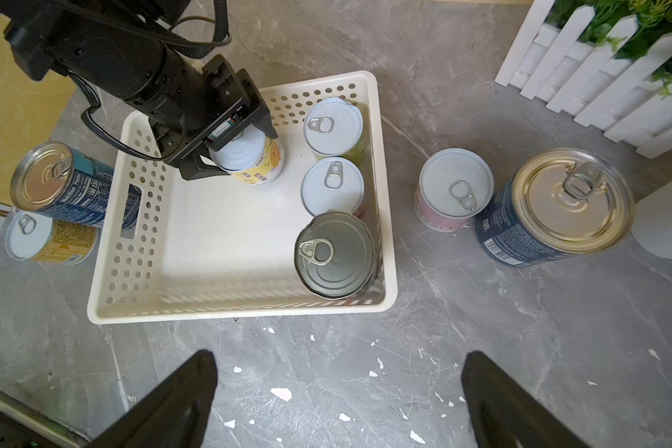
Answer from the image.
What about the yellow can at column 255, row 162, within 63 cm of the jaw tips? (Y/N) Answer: Y
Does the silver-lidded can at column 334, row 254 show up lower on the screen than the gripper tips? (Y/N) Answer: N.
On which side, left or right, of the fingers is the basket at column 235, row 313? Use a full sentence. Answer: From the hand's current position, the basket at column 235, row 313 is to the left.
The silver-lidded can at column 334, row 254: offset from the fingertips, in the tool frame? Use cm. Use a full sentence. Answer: Move 0.2 cm to the right, 5.1 cm down and 13.8 cm forward.
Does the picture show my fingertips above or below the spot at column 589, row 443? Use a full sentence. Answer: In the picture, the fingertips are above the spot at column 589, row 443.
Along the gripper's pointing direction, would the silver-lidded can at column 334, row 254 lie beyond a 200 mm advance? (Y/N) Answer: N
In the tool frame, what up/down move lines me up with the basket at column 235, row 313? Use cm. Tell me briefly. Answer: Move the gripper 11.4 cm down.
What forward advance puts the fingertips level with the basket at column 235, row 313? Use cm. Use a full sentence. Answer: Only counting the approach direction, the basket at column 235, row 313 is forward of the fingertip plane by 13.2 cm.
